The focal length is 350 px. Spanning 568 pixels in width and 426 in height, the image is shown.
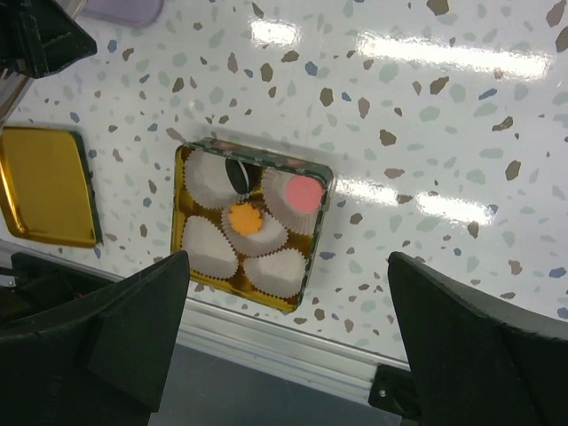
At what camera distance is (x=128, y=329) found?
93 mm

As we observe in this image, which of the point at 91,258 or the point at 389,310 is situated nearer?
the point at 389,310

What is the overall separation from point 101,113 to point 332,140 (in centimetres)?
30.3

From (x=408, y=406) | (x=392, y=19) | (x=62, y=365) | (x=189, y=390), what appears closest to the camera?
(x=62, y=365)

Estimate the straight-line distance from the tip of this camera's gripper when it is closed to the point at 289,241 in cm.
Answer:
26.0

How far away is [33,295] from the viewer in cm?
50.4

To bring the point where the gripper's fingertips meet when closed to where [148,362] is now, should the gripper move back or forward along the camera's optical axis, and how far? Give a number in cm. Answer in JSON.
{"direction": "back", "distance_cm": 4.3}

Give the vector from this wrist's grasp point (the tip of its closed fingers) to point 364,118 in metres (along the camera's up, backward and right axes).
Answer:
(0.124, -0.219, 0.079)

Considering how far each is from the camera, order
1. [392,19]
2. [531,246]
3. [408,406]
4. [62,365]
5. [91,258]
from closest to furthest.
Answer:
[62,365] → [392,19] → [531,246] → [408,406] → [91,258]

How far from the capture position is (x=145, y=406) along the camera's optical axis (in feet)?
0.341

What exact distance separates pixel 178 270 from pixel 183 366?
502mm

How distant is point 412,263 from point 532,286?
0.345 meters

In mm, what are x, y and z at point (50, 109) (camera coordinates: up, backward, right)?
(148, -470, -328)

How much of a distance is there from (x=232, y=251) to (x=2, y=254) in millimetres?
446

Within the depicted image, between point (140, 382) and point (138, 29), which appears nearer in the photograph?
point (140, 382)

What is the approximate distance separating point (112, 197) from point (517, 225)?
0.511 meters

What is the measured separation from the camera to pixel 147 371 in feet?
0.348

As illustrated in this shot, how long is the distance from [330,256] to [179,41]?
1.006 feet

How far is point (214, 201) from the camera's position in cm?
42.8

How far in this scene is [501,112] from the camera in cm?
33.4

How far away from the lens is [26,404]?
2.39 inches

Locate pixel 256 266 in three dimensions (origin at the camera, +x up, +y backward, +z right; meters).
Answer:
(-0.060, -0.439, -0.043)

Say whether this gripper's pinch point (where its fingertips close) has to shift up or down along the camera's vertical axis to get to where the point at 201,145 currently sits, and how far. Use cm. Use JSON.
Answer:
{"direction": "up", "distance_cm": 9.8}

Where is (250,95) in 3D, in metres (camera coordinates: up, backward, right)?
(0.138, -0.392, -0.045)

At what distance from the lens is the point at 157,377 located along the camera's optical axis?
0.372 feet

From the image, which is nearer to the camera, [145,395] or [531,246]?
[145,395]

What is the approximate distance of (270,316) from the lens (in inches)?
19.28
